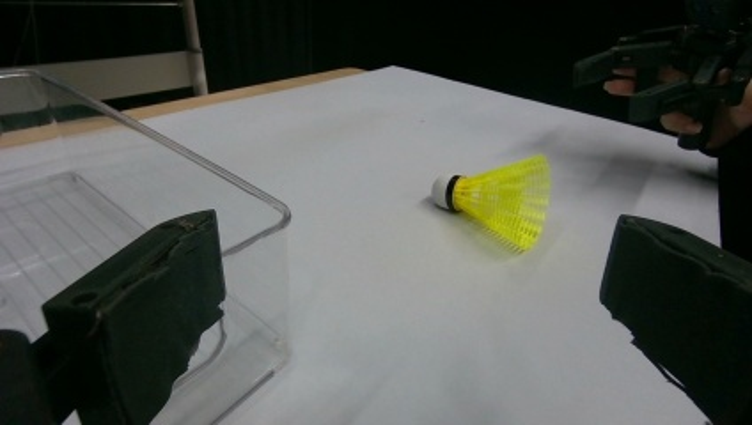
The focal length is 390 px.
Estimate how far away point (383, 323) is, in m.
0.198
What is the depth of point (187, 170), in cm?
17.9
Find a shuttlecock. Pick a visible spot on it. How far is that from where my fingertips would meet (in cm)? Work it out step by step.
Where the fingertips would meet: at (411, 234), depth ≈ 11.2 cm
Shuttlecock: at (502, 200), depth ≈ 26.5 cm
Ahead = object depth − fingertip depth = 26.5 − 11.2 = 15.3 cm
Right of the fingertips ≈ 7.8 cm
Down from the fingertips ≈ -1.4 cm
Straight-line distance = √(ahead² + right² + down²) = √(15.3² + 7.8² + (-1.4)²) = 17.2 cm
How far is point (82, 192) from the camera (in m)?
0.273
